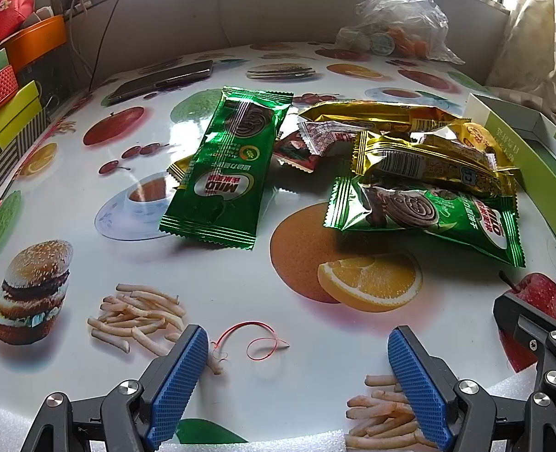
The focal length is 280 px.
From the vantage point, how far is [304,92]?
0.287 meters

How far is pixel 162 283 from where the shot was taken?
0.137m

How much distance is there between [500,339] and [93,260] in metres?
0.240

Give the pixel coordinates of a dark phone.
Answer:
[160,79]

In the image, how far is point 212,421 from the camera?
0.305ft

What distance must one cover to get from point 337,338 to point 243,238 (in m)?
0.072

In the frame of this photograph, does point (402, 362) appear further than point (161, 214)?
No

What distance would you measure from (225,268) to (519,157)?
0.255 metres

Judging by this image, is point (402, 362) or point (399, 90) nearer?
point (402, 362)

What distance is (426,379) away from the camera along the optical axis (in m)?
0.069

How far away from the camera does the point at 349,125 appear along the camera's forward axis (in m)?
0.181

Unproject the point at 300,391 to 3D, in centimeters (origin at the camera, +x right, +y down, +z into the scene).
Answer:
(0.8, 6.7, 10.0)

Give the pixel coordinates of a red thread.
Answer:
(251, 343)

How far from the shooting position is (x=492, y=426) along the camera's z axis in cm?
4.3

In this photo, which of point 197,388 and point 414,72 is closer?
point 197,388

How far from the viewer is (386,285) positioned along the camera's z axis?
0.130m

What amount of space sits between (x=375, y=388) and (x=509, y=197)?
159 mm

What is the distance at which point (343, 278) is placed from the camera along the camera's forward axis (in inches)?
5.28

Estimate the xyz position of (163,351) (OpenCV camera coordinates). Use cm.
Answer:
(-5.4, 5.6, 11.3)
